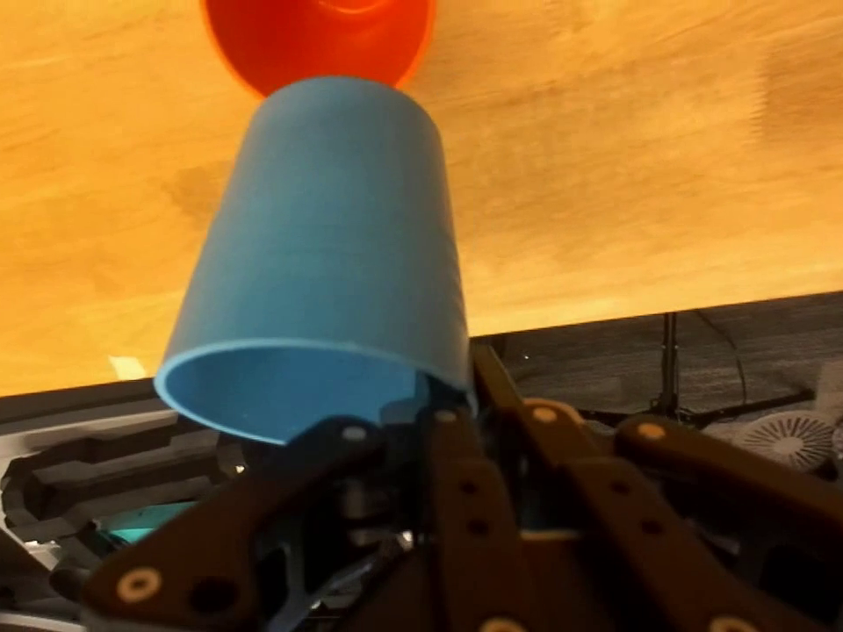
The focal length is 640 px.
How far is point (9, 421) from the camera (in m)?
1.15
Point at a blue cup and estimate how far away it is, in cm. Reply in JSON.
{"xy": [321, 326], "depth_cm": 12.7}
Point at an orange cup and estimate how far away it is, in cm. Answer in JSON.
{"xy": [286, 40], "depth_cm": 26.2}
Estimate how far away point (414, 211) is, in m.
0.16
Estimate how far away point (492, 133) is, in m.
0.32
